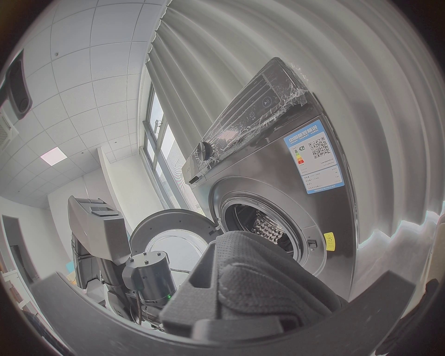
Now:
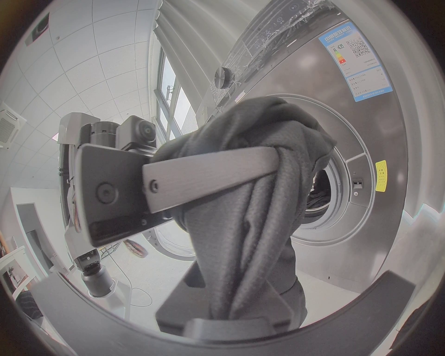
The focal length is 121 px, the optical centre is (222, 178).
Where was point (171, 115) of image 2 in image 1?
[158, 147]
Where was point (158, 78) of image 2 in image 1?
[147, 110]
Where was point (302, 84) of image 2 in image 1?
[266, 175]
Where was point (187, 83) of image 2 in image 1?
[174, 123]
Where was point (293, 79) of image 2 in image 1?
[260, 169]
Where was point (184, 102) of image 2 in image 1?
[170, 136]
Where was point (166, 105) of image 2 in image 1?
[154, 137]
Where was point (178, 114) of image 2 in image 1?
[164, 145]
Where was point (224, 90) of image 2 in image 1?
[205, 162]
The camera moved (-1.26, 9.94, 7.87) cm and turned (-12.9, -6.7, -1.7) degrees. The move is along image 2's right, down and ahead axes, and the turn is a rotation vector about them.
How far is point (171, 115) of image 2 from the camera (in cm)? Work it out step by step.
Same point in image 1: (158, 147)
Lens distortion: too large to triangulate
Estimated depth ≈ 247.1 cm
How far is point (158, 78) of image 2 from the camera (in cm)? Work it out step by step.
Same point in image 1: (147, 110)
Lens distortion: too large to triangulate
Estimated depth ≈ 199.8 cm
